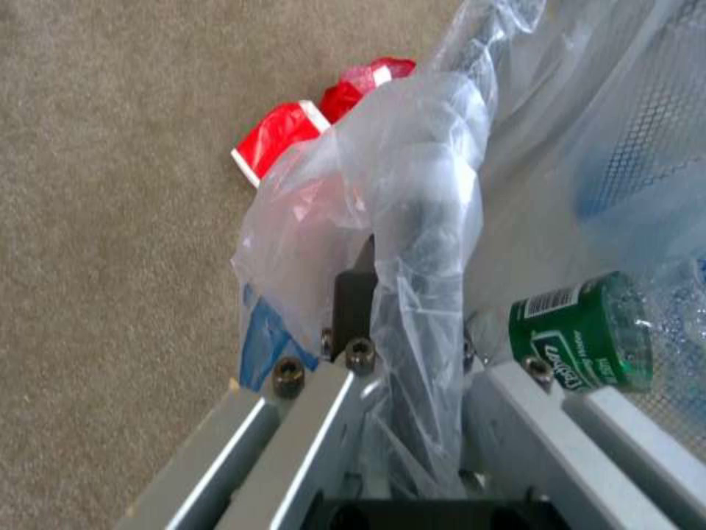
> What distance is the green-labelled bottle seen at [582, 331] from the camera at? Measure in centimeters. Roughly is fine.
Estimated at 19 centimeters.
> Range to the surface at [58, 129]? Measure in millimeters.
It's 387 millimeters away.
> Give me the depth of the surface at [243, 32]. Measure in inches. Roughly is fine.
21 inches.
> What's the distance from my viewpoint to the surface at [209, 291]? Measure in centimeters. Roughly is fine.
I'd estimate 40 centimeters.
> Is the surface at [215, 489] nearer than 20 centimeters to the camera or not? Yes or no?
yes
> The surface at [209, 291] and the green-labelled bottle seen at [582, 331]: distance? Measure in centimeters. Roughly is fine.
roughly 36 centimeters
